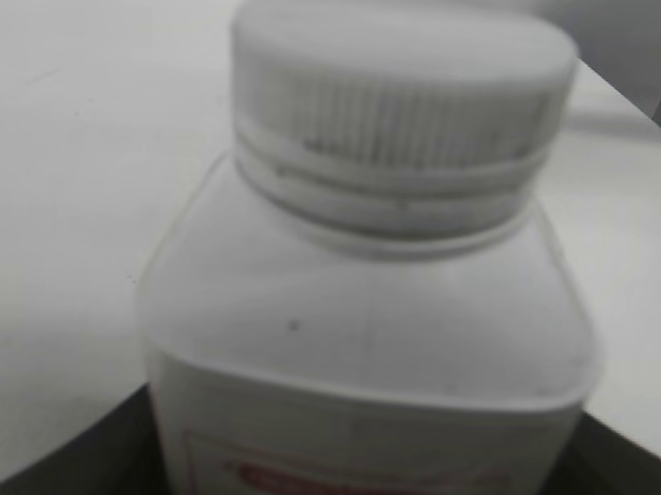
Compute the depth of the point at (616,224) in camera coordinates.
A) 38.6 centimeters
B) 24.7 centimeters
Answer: B) 24.7 centimeters
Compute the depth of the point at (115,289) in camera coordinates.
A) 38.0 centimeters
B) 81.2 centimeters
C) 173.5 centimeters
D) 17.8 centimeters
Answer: D) 17.8 centimeters
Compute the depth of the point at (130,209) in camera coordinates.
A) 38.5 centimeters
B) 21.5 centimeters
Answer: B) 21.5 centimeters
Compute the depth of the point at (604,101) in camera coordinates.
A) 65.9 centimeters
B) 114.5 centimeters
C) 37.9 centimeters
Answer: C) 37.9 centimeters
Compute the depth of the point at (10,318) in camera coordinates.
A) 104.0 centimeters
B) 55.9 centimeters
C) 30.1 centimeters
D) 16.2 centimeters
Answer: D) 16.2 centimeters
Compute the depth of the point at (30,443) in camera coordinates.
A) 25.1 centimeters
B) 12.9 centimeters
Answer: B) 12.9 centimeters
